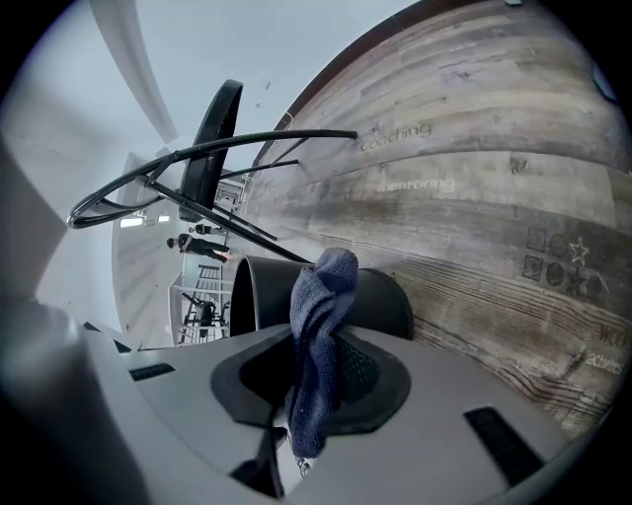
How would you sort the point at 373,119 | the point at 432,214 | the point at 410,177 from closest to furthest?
1. the point at 432,214
2. the point at 410,177
3. the point at 373,119

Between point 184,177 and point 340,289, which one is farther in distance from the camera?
point 184,177

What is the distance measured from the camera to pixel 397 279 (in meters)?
0.254

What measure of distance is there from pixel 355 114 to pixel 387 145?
24.5 centimetres

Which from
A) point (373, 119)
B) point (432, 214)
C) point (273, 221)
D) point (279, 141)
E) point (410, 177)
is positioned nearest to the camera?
point (432, 214)

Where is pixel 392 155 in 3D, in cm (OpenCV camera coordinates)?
(18.5, -22.3, 28.9)

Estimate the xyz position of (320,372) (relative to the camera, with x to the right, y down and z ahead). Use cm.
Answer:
(0.4, 7.8, 8.0)

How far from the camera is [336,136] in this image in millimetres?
370

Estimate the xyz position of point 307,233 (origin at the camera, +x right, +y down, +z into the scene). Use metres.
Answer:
(-0.022, -0.064, 0.551)

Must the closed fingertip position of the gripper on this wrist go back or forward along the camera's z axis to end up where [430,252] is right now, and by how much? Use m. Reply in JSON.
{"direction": "forward", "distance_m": 0.106}

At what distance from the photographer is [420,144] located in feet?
0.762

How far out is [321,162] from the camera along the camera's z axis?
549 millimetres

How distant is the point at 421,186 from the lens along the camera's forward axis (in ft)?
0.766

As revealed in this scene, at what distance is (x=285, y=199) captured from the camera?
2.641 ft

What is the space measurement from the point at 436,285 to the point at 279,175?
1108 mm

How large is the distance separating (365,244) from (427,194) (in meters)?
0.162

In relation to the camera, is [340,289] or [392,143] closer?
[340,289]

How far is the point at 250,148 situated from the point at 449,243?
7.831 feet

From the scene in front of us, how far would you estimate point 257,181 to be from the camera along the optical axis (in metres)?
1.853

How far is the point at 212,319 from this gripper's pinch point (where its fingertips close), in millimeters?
2916

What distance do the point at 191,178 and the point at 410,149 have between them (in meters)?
0.478

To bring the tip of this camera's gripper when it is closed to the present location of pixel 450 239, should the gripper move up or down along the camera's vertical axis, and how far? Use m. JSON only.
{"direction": "up", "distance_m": 0.071}

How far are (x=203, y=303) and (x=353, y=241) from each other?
2809 millimetres

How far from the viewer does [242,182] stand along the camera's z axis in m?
2.818

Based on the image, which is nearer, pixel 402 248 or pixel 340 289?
pixel 340 289

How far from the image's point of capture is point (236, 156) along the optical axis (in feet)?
6.371

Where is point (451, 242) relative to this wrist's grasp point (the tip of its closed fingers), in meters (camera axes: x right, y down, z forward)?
(0.224, -0.066, 0.078)
